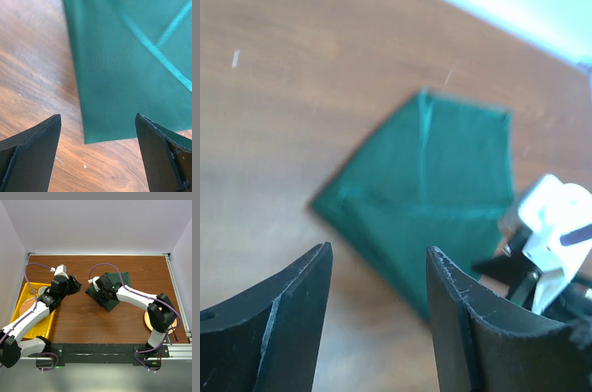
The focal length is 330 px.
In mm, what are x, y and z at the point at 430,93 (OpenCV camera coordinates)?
(47, -141, 451)

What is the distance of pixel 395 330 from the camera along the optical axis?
14.16 inches

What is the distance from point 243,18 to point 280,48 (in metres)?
0.043

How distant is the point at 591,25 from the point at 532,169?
33.8cm

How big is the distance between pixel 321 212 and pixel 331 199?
18 millimetres

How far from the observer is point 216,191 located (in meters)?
0.290

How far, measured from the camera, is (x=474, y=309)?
0.079m

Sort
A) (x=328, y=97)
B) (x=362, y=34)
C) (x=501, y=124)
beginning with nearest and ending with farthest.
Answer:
(x=328, y=97), (x=362, y=34), (x=501, y=124)

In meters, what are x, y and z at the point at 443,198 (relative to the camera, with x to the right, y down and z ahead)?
(0.061, 0.003, 0.429)

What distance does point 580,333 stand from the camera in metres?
0.034

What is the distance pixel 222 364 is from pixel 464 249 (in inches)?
15.78

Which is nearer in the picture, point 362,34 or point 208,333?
point 208,333

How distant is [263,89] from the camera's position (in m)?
0.330

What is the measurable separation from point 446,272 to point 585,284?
0.570ft

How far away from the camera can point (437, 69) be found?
18.45 inches

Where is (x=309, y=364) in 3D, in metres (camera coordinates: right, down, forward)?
(-0.029, 0.056, 0.108)

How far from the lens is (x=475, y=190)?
1.523ft

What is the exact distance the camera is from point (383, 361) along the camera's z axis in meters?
0.345

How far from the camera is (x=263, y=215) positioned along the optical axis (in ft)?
1.013

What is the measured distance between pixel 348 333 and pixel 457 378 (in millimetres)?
279

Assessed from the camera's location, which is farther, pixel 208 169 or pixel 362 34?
pixel 362 34

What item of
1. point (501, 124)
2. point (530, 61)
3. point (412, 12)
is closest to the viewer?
point (412, 12)

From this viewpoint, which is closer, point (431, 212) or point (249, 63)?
point (249, 63)
